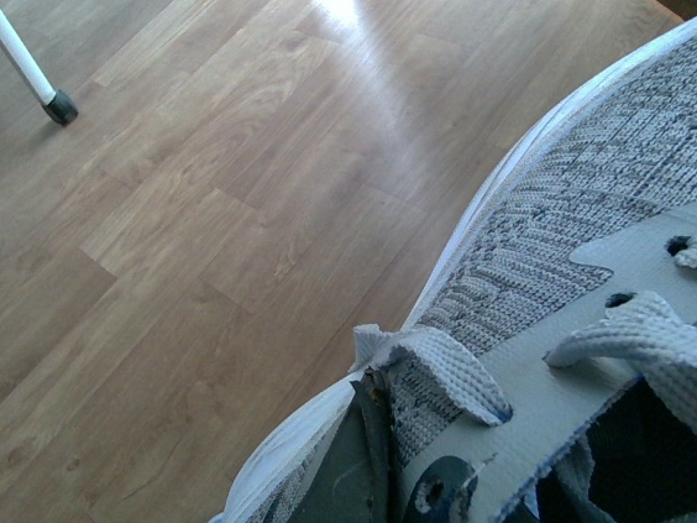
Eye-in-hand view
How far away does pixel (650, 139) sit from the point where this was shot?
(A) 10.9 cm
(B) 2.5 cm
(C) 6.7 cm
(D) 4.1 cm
(A) 10.9 cm
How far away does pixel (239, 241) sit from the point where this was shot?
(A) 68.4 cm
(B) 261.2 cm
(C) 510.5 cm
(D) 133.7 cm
(A) 68.4 cm
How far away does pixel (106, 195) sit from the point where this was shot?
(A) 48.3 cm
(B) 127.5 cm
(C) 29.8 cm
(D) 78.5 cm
(D) 78.5 cm
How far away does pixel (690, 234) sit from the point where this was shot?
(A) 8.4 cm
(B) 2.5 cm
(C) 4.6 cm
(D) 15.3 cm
(A) 8.4 cm
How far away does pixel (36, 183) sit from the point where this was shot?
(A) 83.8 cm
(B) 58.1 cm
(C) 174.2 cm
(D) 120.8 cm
(A) 83.8 cm
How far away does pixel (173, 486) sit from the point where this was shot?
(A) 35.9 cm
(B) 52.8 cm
(B) 52.8 cm
